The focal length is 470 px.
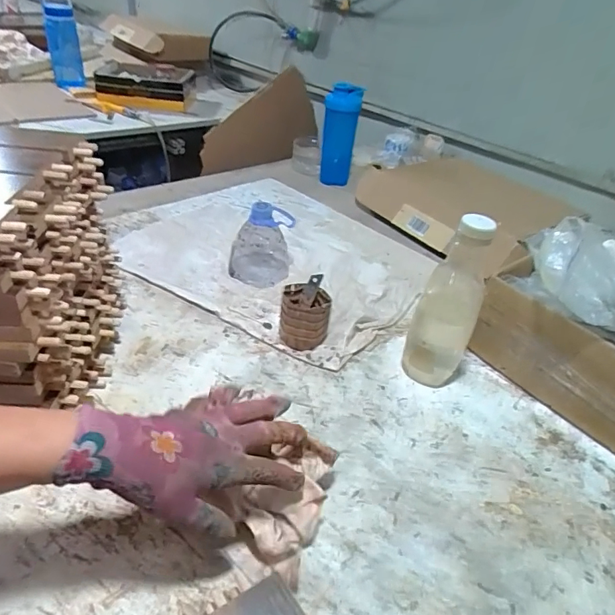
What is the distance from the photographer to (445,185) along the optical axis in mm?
1066

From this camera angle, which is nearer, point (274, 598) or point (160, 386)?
point (274, 598)

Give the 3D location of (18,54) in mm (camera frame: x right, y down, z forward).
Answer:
(-1421, -1244, 2309)

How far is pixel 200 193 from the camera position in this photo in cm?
108.7

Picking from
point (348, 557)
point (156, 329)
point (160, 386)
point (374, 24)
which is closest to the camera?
point (348, 557)

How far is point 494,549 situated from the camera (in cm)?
45.2

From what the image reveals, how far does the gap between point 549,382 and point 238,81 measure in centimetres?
214.5

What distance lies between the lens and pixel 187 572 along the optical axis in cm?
40.2

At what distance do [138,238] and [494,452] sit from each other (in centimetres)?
70.0

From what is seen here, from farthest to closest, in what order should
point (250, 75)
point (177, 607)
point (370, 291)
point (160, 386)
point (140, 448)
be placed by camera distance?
1. point (250, 75)
2. point (370, 291)
3. point (160, 386)
4. point (177, 607)
5. point (140, 448)

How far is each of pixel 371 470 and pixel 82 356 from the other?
1.111 ft

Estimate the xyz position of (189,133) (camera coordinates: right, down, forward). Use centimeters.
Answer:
(-43.3, -64.1, 172.8)

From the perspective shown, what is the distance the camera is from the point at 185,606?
15.00 inches

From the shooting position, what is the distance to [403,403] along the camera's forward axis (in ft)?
1.960

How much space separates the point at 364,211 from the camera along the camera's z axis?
3.545ft

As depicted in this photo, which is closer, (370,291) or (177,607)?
(177,607)

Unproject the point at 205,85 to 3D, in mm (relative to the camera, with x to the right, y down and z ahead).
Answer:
(-511, -1110, 2341)

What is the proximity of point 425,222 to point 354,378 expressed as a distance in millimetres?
457

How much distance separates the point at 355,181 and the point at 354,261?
39.9 cm

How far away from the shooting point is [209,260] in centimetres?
84.7

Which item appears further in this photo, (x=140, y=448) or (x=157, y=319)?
(x=157, y=319)

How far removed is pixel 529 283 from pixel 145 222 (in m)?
0.720

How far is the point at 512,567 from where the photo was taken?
440mm
